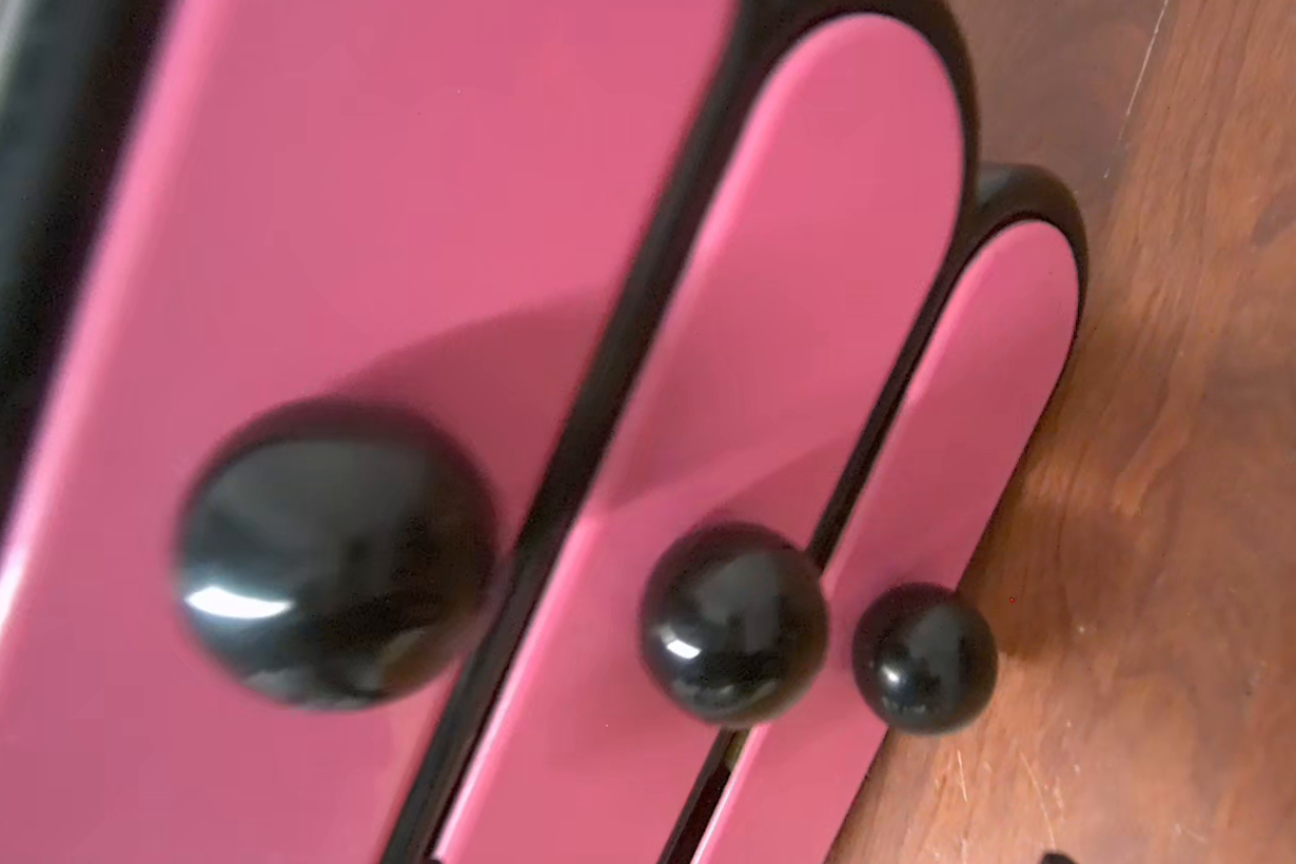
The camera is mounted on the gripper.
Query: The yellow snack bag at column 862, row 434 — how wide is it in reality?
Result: I can't find the yellow snack bag in this picture.
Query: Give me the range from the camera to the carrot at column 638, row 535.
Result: No carrot in view, so I can't say.
